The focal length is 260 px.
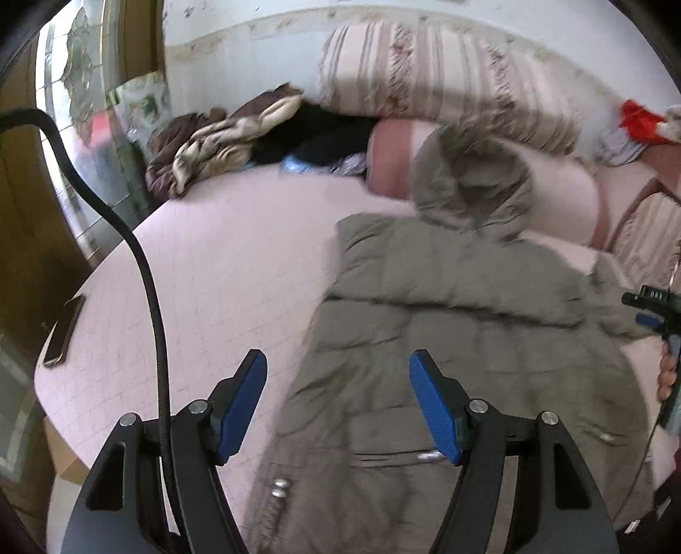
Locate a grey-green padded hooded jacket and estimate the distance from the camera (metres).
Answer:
[447,324], 0.285 metres

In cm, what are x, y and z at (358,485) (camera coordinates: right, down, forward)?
(1.5, 15.8, 16.2)

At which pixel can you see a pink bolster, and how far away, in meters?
[396, 158], 0.588 meters

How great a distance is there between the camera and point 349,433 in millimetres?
197

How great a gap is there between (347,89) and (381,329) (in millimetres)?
615

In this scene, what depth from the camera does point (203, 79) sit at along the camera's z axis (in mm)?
713

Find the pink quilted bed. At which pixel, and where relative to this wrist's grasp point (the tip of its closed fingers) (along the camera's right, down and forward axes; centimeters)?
(221, 273), offset (-18.5, -5.3, 25.4)

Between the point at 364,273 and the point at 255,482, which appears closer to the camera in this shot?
the point at 255,482

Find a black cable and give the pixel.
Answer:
[147,272]

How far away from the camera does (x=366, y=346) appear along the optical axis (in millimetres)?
247

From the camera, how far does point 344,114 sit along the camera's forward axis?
2.103ft

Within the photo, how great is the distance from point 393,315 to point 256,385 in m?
0.209

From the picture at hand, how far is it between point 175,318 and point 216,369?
112 mm

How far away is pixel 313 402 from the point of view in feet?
0.695

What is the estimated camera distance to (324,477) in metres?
0.163

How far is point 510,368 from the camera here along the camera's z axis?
24.0cm

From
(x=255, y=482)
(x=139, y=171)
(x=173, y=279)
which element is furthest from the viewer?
(x=139, y=171)

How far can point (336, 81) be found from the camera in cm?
52.5

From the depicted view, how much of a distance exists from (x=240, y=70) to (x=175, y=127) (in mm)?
324

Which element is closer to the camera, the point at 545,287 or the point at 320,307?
the point at 320,307

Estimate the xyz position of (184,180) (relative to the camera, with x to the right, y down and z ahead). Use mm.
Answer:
(-400, -270, 550)
